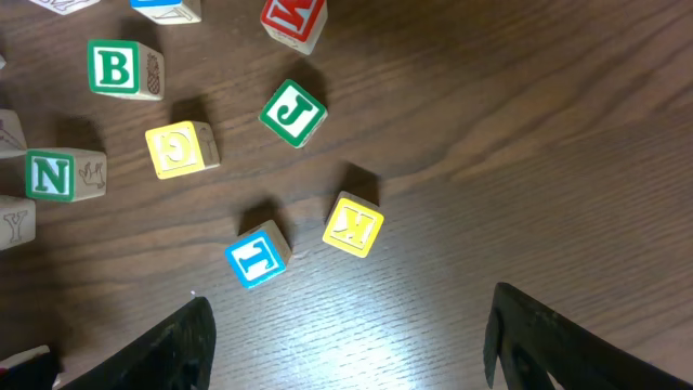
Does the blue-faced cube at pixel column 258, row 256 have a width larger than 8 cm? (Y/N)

N.

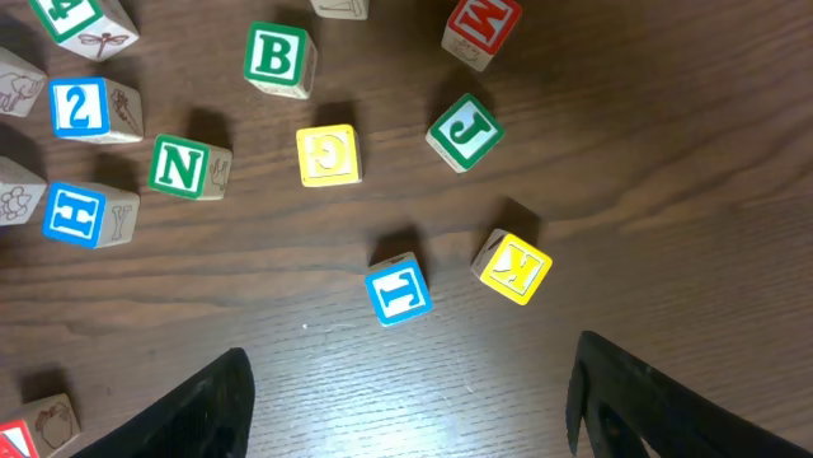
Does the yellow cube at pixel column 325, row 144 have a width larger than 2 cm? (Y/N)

Y.

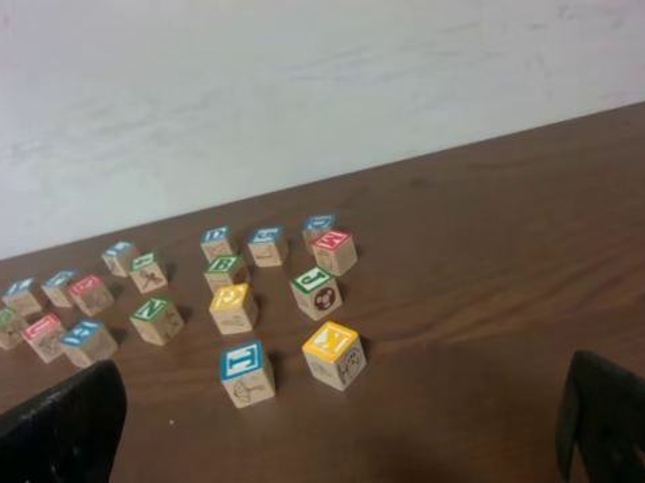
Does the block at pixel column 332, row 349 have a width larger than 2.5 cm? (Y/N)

Y.

